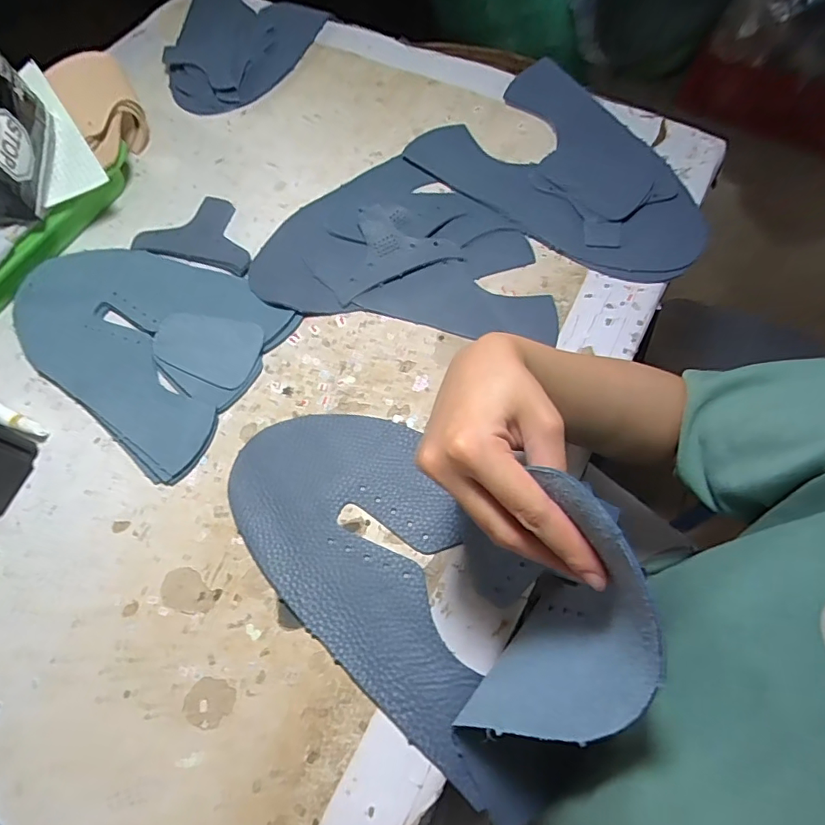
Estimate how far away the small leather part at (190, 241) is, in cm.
50.7
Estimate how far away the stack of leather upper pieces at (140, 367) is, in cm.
45.9
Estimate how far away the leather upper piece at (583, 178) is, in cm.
50.9
